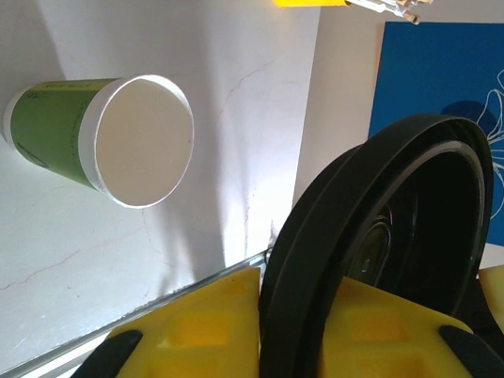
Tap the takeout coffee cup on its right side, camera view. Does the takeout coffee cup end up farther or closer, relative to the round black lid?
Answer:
farther
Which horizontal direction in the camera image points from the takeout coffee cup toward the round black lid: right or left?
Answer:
right
